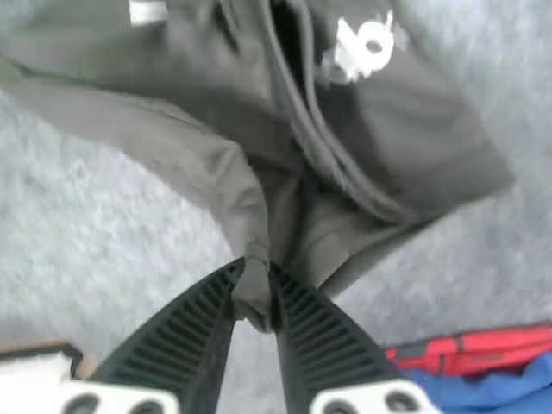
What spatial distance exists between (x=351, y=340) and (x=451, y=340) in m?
0.177

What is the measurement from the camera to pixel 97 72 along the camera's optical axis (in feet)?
0.543

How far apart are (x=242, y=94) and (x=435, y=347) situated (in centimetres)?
18.8

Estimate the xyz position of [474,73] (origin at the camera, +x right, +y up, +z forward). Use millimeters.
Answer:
(87, 61, 179)

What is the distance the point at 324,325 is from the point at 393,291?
0.469ft

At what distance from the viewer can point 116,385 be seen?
0.247 ft

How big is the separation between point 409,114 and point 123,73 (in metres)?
0.125

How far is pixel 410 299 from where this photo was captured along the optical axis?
232 mm

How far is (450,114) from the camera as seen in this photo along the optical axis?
0.174 metres

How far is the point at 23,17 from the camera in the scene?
0.531 ft

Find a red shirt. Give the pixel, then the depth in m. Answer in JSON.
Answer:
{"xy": [471, 349], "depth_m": 0.236}

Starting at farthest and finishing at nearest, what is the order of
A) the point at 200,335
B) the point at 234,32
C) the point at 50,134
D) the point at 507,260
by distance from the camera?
the point at 507,260 → the point at 50,134 → the point at 234,32 → the point at 200,335

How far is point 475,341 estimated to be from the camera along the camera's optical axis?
23.7 centimetres

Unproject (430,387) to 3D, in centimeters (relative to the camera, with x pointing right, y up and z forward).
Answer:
(8.3, -10.2, 22.1)

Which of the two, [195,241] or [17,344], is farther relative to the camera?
[17,344]

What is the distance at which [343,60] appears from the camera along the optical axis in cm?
16.1

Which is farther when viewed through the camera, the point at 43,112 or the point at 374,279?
the point at 374,279

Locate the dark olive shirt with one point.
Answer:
(363, 164)

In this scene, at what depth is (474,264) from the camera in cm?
22.1
